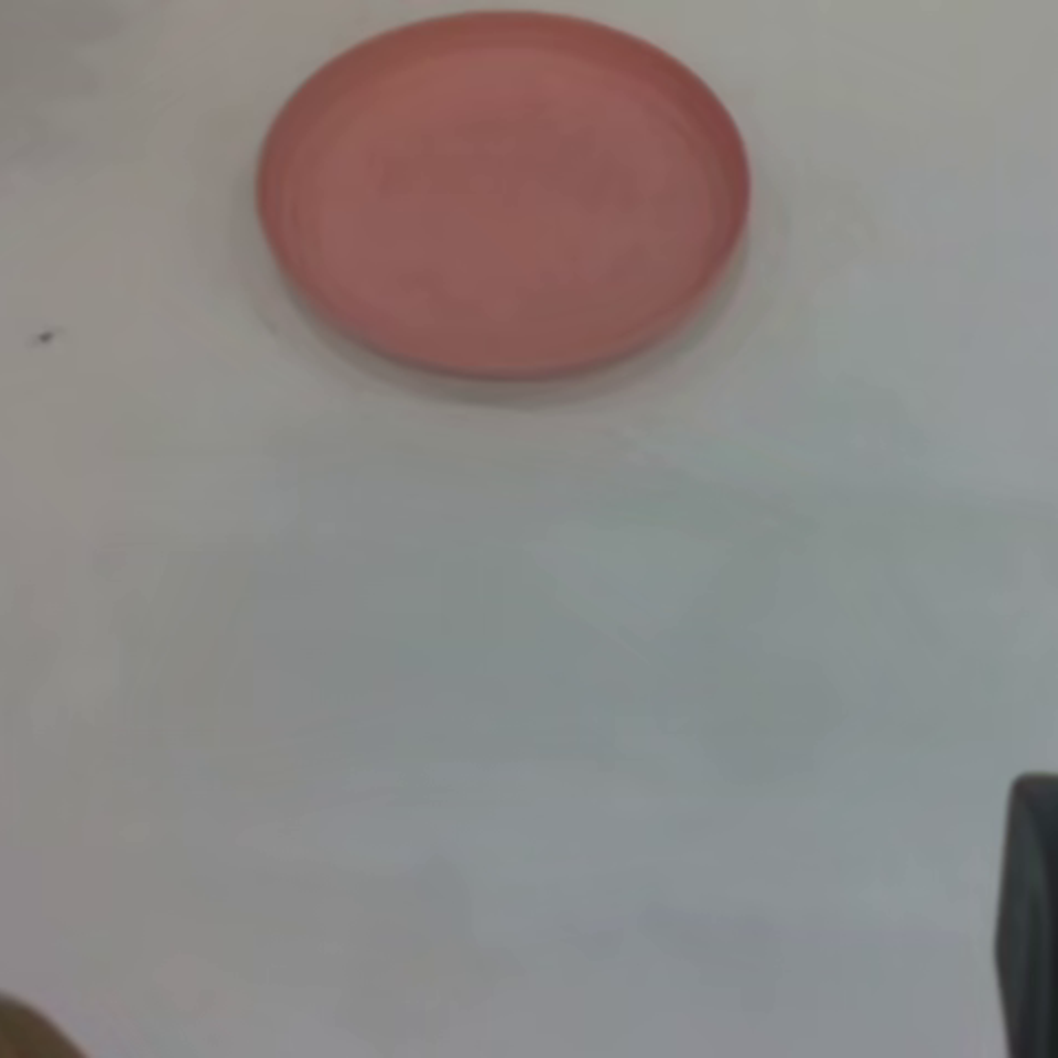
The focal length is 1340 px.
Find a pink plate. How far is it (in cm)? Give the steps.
Location: (508, 197)
Opposite edges: (258, 196), (748, 196)
Size in the image = 748 − 258 = 490 px
Actual size ≈ 20.1 cm
Distance = focal length × actual size ÷ size in the image = 1340 × 20.1 ÷ 490 = 55.0 cm
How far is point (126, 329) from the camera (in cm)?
53.0
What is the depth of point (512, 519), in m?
0.495
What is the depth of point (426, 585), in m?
0.479
